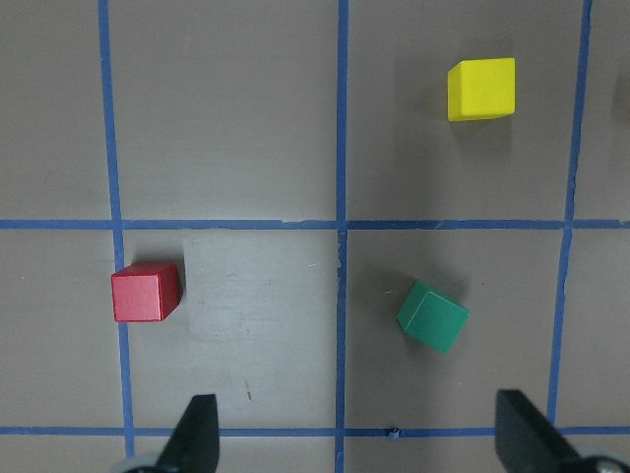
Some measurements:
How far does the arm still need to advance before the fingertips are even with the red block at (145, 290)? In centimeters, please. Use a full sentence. The fingertips would draw even with the red block at (145, 290) after a forward move of 27.7 cm.
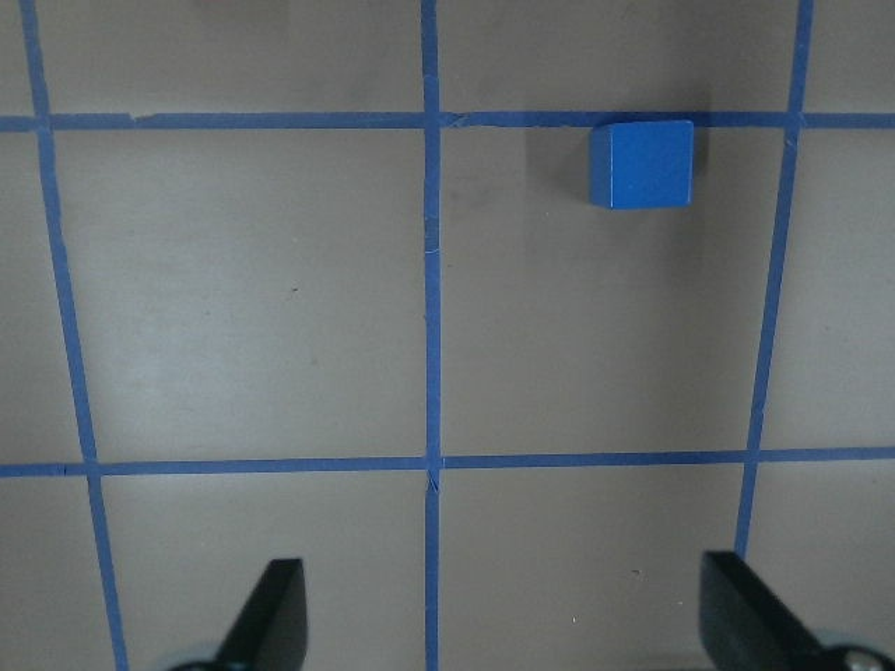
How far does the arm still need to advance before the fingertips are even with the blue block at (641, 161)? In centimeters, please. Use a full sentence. The fingertips would draw even with the blue block at (641, 161) after a forward move of 23.8 cm.
